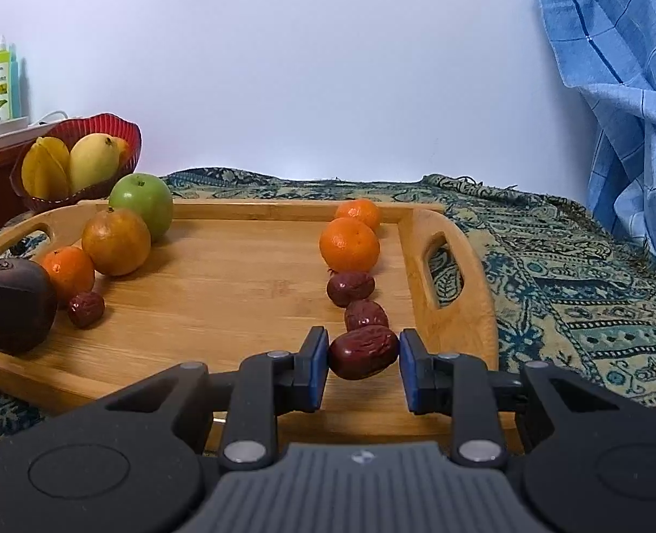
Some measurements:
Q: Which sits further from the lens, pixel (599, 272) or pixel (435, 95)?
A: pixel (435, 95)
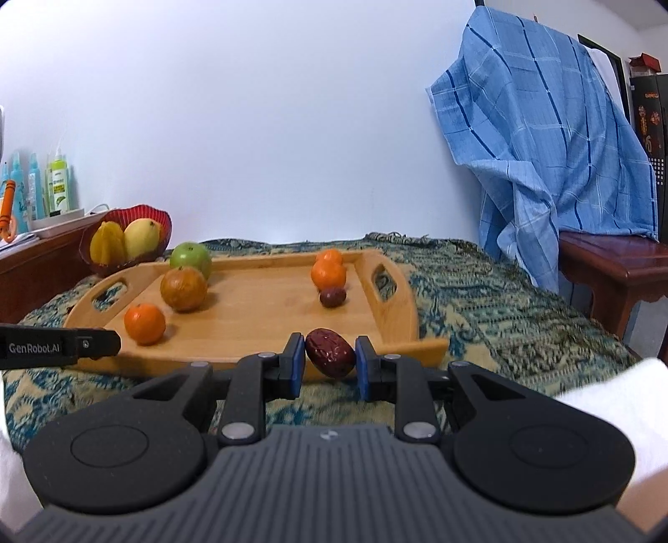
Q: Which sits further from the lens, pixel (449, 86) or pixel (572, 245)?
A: pixel (449, 86)
